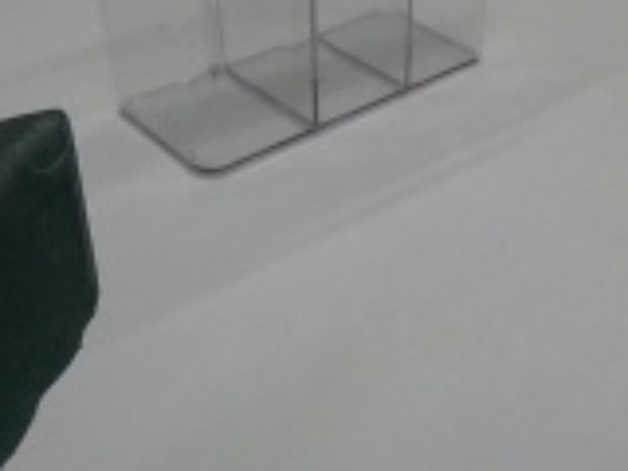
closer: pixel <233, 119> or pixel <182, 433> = pixel <182, 433>
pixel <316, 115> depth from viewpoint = 285 mm
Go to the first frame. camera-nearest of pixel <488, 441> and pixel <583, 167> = pixel <488, 441>
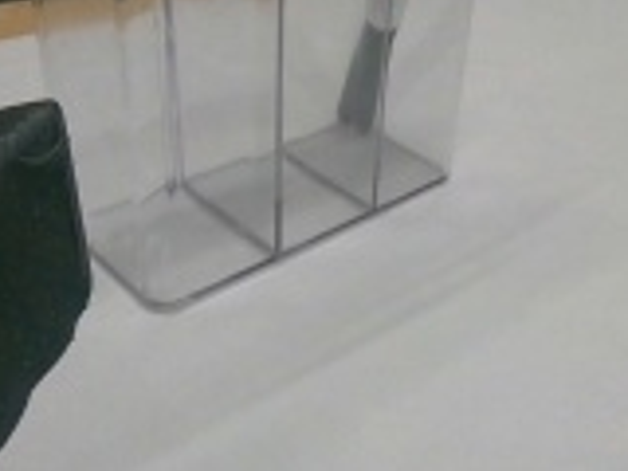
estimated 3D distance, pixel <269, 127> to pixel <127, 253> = 56 mm
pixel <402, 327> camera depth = 253 mm
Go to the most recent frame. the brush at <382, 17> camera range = 252 mm
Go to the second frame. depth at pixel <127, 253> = 261 mm
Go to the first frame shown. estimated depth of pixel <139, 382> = 207 mm
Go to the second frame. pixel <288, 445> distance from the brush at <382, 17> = 125 mm
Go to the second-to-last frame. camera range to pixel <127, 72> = 285 mm
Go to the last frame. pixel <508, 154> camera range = 342 mm
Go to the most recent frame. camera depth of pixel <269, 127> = 248 mm
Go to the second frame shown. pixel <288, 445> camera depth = 217 mm
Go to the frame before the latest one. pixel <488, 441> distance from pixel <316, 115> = 135 mm
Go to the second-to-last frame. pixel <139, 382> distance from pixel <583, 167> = 152 mm
